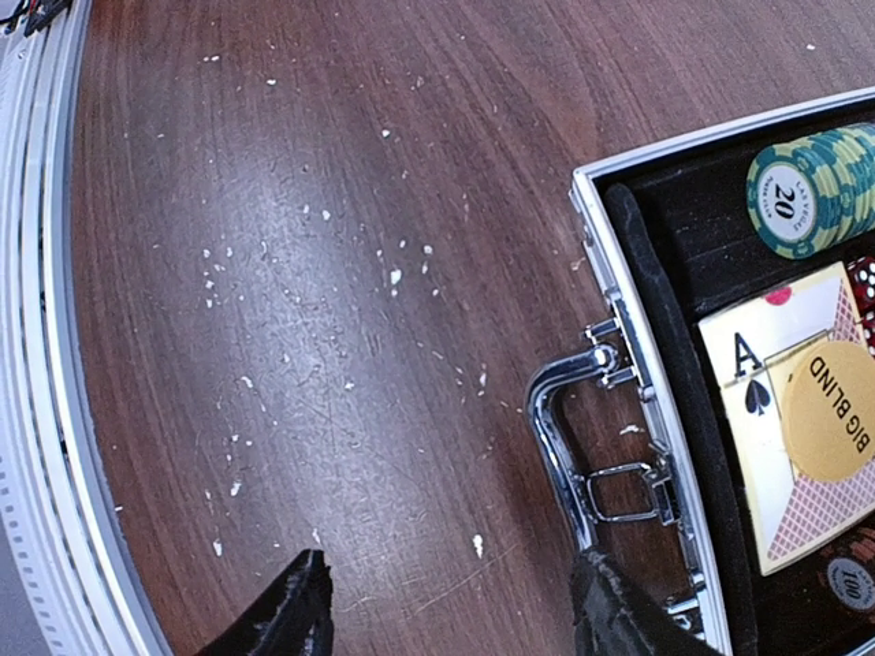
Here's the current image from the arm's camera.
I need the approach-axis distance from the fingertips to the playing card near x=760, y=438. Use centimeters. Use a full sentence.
The remaining forward travel before the fingers are even with the playing card near x=760, y=438 is 3.3 cm.
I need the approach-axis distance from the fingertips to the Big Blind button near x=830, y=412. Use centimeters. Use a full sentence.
The remaining forward travel before the fingers are even with the Big Blind button near x=830, y=412 is 2.9 cm.
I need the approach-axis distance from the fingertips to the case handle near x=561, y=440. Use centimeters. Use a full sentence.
The remaining forward travel before the fingers are even with the case handle near x=561, y=440 is 5.9 cm.
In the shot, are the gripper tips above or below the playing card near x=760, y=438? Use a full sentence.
The gripper tips appear below the playing card near x=760, y=438 in the shot.
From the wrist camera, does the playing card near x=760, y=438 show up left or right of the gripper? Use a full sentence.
With the gripper as reference, the playing card near x=760, y=438 sits to the right.
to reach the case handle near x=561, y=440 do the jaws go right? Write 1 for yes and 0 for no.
1
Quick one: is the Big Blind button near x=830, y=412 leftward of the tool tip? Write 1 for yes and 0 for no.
0
